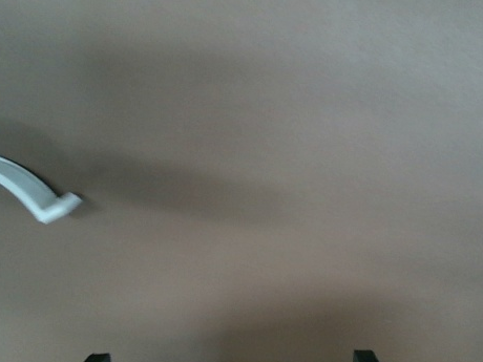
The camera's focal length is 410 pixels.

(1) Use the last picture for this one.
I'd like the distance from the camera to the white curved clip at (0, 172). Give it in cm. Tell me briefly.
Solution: Looks like 31.9 cm.
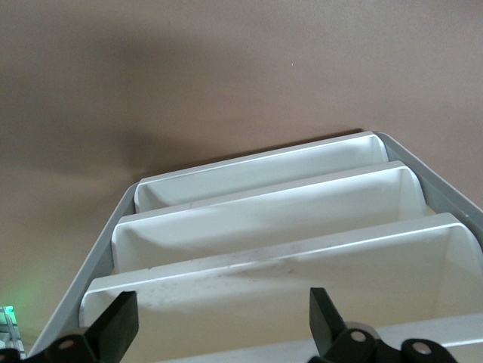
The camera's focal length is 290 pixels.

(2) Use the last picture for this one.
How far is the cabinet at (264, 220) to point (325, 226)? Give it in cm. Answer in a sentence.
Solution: That's roughly 5.3 cm.
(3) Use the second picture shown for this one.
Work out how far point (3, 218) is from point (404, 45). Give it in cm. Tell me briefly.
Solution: roughly 47.2 cm
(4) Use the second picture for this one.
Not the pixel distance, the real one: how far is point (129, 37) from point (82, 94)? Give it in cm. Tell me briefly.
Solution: Estimated: 7.2 cm.
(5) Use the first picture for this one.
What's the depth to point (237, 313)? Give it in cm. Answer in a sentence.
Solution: It's roughly 37.6 cm from the lens.
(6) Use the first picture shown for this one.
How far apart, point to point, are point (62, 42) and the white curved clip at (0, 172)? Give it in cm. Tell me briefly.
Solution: ~10.9 cm
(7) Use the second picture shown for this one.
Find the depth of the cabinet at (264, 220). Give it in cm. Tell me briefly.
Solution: Roughly 25.3 cm.
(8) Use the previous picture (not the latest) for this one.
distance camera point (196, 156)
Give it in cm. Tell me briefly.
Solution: Estimated at 33.0 cm.
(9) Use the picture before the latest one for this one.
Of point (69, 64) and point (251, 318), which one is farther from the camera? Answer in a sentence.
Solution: Point (251, 318) is the farther one.
